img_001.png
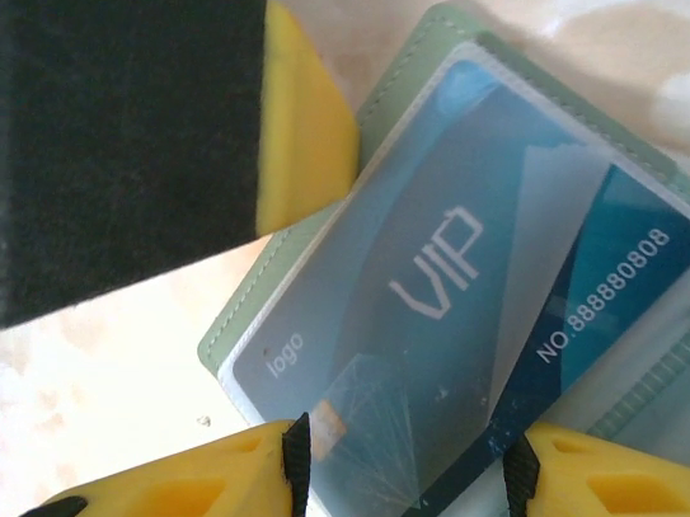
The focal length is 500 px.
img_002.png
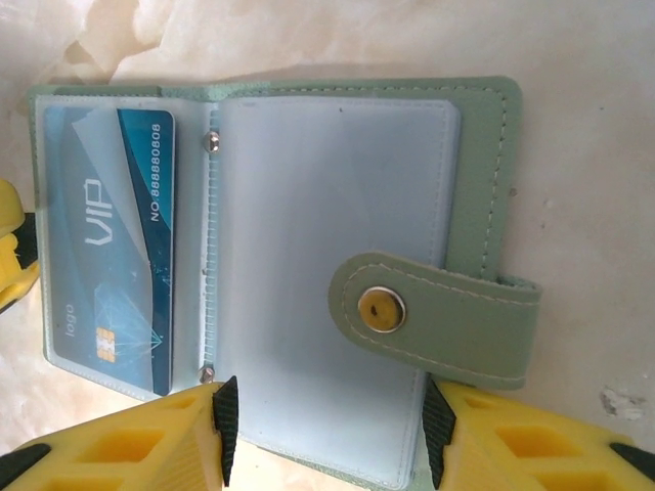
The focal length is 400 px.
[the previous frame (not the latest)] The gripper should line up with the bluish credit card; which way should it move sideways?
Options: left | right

right

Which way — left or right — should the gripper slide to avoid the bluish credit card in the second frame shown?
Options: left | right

right

